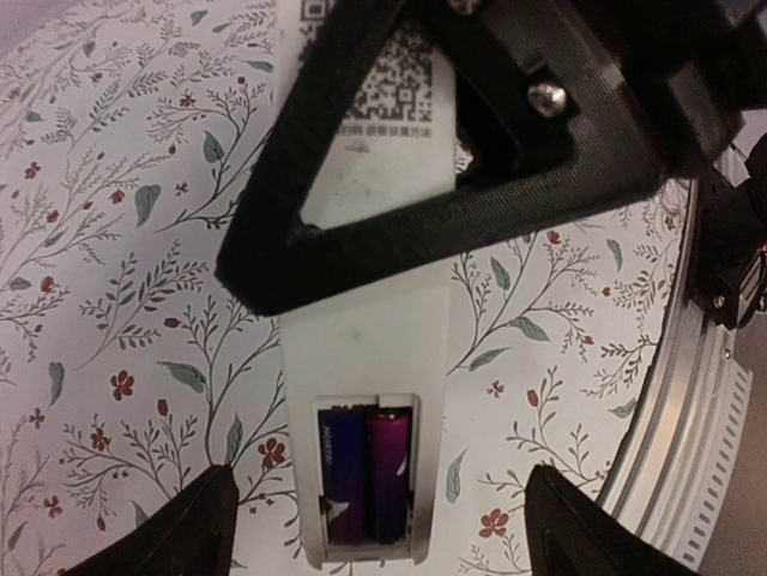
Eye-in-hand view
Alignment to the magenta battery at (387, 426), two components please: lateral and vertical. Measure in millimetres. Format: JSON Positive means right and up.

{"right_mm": 1, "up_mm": 20}

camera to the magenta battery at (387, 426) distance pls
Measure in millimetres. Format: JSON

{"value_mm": 89}

